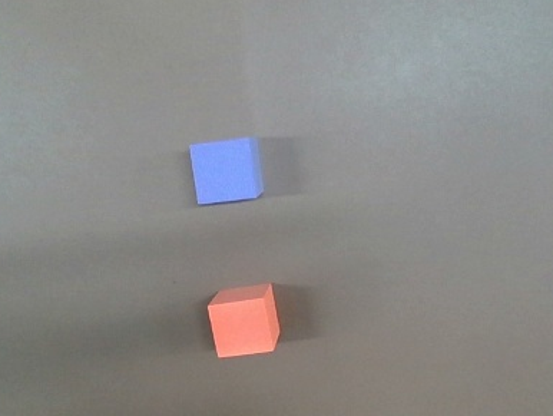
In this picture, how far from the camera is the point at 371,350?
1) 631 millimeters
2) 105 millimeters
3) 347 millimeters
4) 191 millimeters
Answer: 1) 631 millimeters
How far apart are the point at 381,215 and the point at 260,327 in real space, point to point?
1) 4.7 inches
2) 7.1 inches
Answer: 2) 7.1 inches
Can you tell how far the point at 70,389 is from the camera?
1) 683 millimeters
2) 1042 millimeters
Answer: 1) 683 millimeters
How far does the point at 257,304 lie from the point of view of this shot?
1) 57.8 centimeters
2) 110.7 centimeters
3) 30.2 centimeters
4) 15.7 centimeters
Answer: 1) 57.8 centimeters
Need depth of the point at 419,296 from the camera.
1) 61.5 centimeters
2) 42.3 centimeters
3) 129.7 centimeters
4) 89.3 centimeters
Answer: 1) 61.5 centimeters
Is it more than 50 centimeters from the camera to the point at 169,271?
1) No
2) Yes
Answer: 2) Yes
